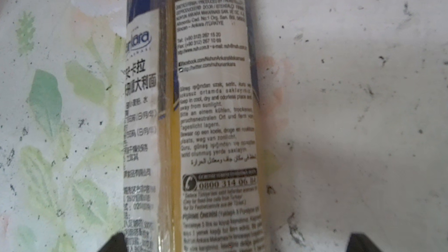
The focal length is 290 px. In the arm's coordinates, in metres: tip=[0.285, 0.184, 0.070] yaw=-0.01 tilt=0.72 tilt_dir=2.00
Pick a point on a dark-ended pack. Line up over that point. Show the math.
Dark-ended pack: at (207, 87)
Spot straight below the gripper: (269, 216)
Offset right in the picture: about -0.025 m
Offset up in the picture: about 0.057 m
Picture right, in the arm's axes = (cos(yaw), sin(yaw)) = (cos(-0.01), sin(-0.01)) = (1.000, -0.010)
Picture up, in the arm's axes = (-sin(yaw), cos(yaw)) = (0.010, 1.000)
Move = offset right * picture right + offset up * picture up = -0.025 * (1.000, -0.010) + 0.057 * (0.010, 1.000) = (-0.024, 0.057) m
Goal = tip + move = (0.285, 0.184) + (-0.024, 0.057) = (0.261, 0.241) m
Distance to move = sqrt((-0.024)^2 + 0.057^2) = 0.062 m
Lined up already (within 0.02 m)? 0.062 >= 0.02, so no
